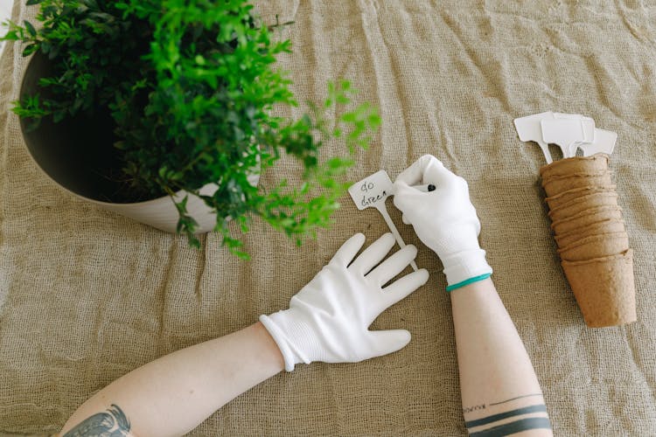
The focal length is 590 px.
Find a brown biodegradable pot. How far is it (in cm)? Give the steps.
Location: (603, 288)
Edges: (589, 260), (621, 324)
Span in the image = √((621 − 589)² + (324 − 260)²) = 72 px
Actual span ≈ 8.4 cm
Distance from the camera = focal length × actual span ÷ span in the image = 590 × 8.4 ÷ 72 = 68.8 cm
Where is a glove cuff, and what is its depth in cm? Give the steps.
Location: (289, 336)
Edges: (276, 313), (306, 364)
Span in the image = √((306 − 276)² + (364 − 313)²) = 59 px
Actual span ≈ 6.8 cm
Distance from the camera = focal length × actual span ÷ span in the image = 590 × 6.8 ÷ 59 = 68.0 cm
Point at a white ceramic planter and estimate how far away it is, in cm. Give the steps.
Location: (88, 158)
Edges: (20, 93), (205, 232)
Span in the image = √((205 − 20)² + (232 − 93)²) = 231 px
Actual span ≈ 25.1 cm
Distance from the camera = focal length × actual span ÷ span in the image = 590 × 25.1 ÷ 231 = 64.1 cm
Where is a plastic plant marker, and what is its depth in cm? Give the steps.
Location: (377, 199)
Edges: (365, 177), (415, 270)
Span in the image = √((415 − 365)² + (270 − 177)²) = 106 px
Actual span ≈ 13.7 cm
Distance from the camera = focal length × actual span ÷ span in the image = 590 × 13.7 ÷ 106 = 76.3 cm
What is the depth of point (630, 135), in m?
0.791
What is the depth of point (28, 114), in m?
0.562
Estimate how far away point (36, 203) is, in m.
0.762
